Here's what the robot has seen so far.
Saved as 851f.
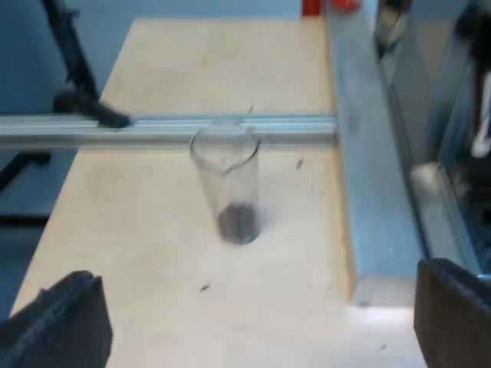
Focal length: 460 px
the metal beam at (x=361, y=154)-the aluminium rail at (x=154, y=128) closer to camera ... The metal beam.
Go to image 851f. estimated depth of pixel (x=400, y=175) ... 39.6 cm.
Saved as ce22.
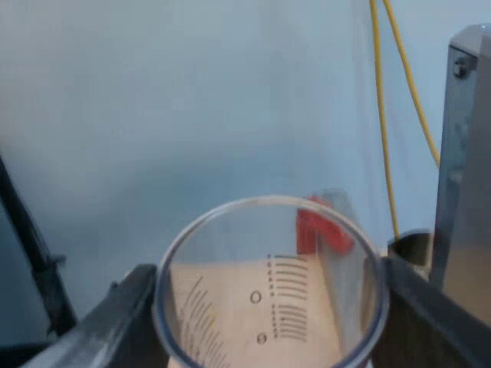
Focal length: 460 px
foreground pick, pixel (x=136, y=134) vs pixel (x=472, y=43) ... Pixel (x=472, y=43).
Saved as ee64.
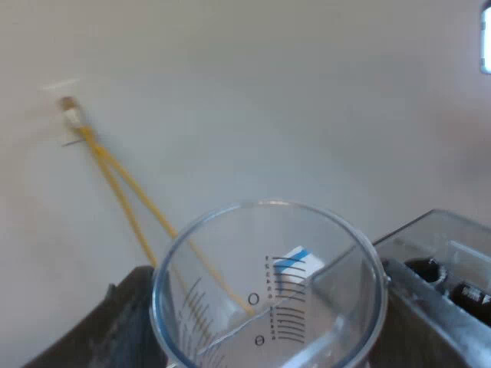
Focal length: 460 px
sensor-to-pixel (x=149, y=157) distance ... 103.0 cm.
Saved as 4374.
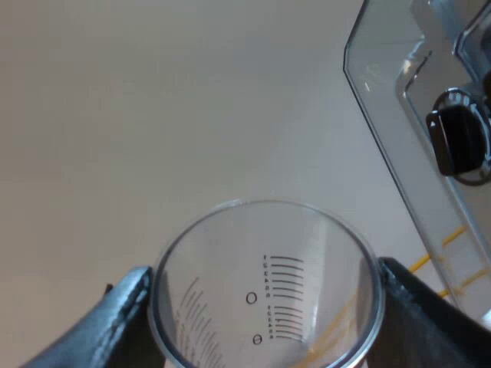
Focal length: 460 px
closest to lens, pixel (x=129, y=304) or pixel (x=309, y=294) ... Pixel (x=129, y=304).
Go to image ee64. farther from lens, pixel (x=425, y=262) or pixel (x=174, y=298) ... Pixel (x=425, y=262).
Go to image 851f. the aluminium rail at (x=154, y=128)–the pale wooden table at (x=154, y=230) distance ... 11.4 cm.
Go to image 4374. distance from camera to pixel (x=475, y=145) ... 15.6 cm.
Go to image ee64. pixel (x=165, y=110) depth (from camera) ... 101.9 cm.
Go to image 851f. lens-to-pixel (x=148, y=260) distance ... 41.3 cm.
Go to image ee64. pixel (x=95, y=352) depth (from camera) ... 7.6 cm.
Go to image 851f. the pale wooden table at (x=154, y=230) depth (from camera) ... 43.4 cm.
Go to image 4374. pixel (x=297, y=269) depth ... 14.5 cm.
